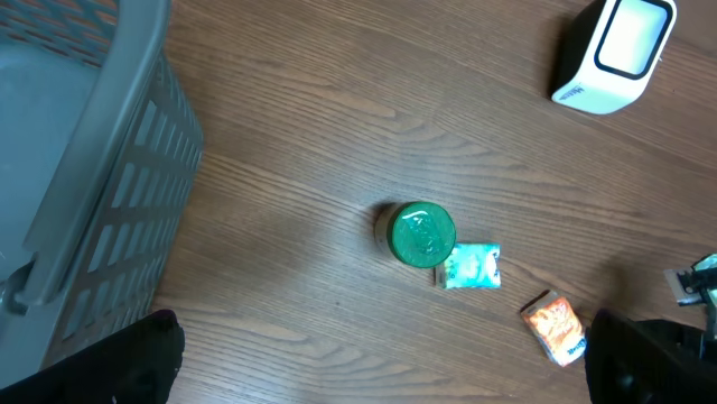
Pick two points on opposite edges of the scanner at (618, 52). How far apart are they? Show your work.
Actual size ≈ 11.0 cm
Edge pixels: (566, 31), (655, 68)
Size in pixels = √((655 − 566)² + (68 − 31)²) = 96 px
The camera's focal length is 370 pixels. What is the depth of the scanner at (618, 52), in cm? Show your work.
Depth = focal length × actual size ÷ size in pixels = 370 × 11.0 ÷ 96 = 42.4 cm
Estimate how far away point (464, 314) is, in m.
0.45
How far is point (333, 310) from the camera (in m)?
0.42
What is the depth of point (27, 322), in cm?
13.4
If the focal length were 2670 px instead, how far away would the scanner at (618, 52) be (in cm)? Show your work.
Depth = focal length × actual size ÷ size in pixels = 2670 × 11.0 ÷ 96 = 305.9 cm
